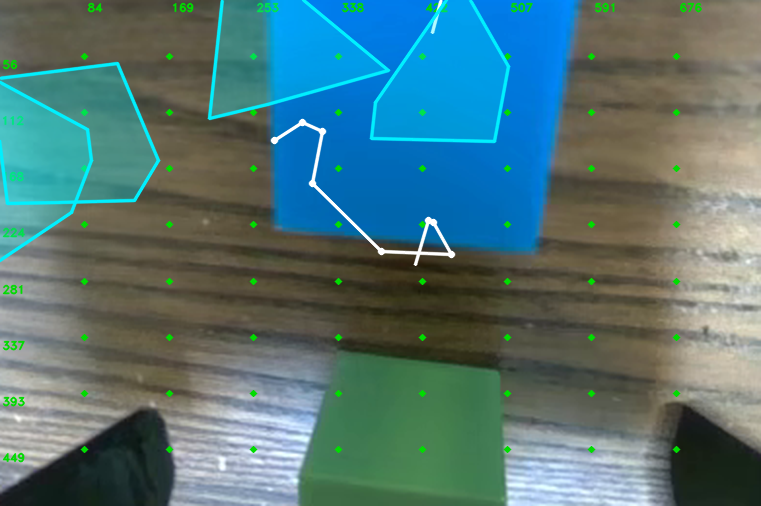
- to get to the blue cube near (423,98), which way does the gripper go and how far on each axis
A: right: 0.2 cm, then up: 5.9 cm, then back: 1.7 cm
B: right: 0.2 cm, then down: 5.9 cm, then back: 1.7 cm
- A
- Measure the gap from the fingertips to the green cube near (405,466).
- 1.8 cm
